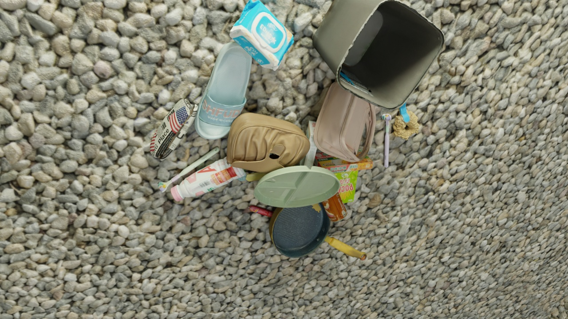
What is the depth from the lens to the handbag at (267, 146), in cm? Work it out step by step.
Edges: (227, 142), (309, 142)
Actual size across the line of sight ~ 20.3 cm
Apparent size = 309 - 227 = 82 px
Focal length ~ 410 px
Distance from the camera = focal length * actual size / apparent size = 410 * 20.3 / 82 = 101.5 cm
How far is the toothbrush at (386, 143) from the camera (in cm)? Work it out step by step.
Edges: (386, 113), (386, 167)
Actual size across the line of sight ~ 16.1 cm
Apparent size = 167 - 113 = 54 px
Distance from the camera = focal length * actual size / apparent size = 410 * 16.1 / 54 = 122.2 cm
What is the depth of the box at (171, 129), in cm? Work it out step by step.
Edges: (190, 102), (153, 157)
Actual size across the line of sight ~ 15.4 cm
Apparent size = sqrt((190 - 153)**2 + (157 - 102)**2) = 66 px
Distance from the camera = focal length * actual size / apparent size = 410 * 15.4 / 66 = 95.7 cm
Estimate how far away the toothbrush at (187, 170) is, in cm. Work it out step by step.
Edges: (158, 189), (216, 147)
Actual size across the line of sight ~ 18.6 cm
Apparent size = sqrt((216 - 158)**2 + (189 - 147)**2) = 72 px
Distance from the camera = focal length * actual size / apparent size = 410 * 18.6 / 72 = 105.9 cm
